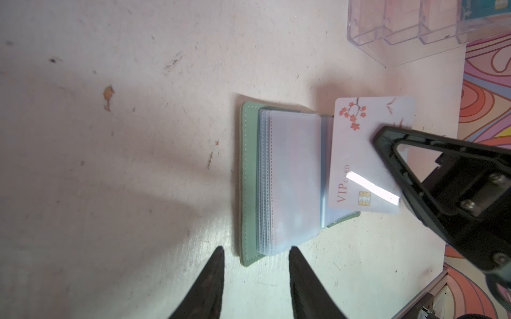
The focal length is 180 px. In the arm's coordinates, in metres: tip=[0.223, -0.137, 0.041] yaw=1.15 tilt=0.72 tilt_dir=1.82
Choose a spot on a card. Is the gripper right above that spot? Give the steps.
Card: at (362, 186)
Going straight down, the gripper lands at: (227, 235)
Offset right in the picture ~ 0.101 m
Offset up in the picture ~ 0.027 m
Picture right, in the arm's axes = (cos(yaw), sin(yaw)) = (cos(1.15), sin(1.15)) = (0.408, 0.913)
Picture up, in the arm's axes = (-sin(yaw), cos(yaw)) = (-0.913, 0.408)
Move = offset right * picture right + offset up * picture up = 0.101 * (0.408, 0.913) + 0.027 * (-0.913, 0.408) = (0.017, 0.103) m
Goal = tip + move = (0.223, -0.137) + (0.017, 0.103) = (0.240, -0.034) m
Length of the move = sqrt(0.017**2 + 0.103**2) = 0.104 m
Lined up (within 0.02 m)? 0.104 >= 0.02, so no
